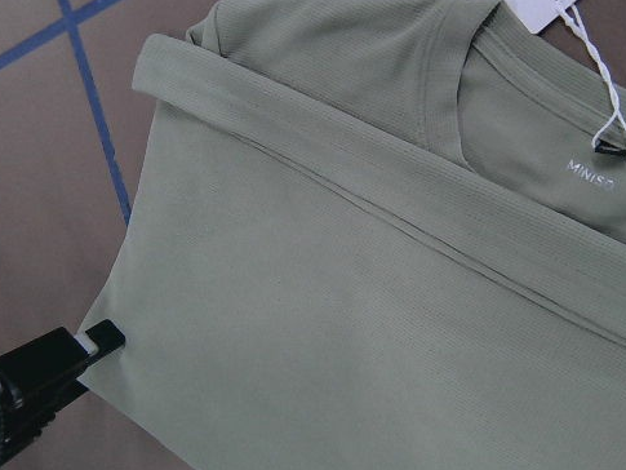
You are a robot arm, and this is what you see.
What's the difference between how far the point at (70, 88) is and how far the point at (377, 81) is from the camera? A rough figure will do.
4 inches
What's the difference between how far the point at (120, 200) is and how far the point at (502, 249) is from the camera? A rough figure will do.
4 inches
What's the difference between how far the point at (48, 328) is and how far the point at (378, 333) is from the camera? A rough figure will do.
5 inches
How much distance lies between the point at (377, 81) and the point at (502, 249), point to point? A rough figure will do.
5 inches
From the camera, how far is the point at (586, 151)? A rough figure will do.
12 inches
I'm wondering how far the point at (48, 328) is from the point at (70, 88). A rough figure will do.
8 inches
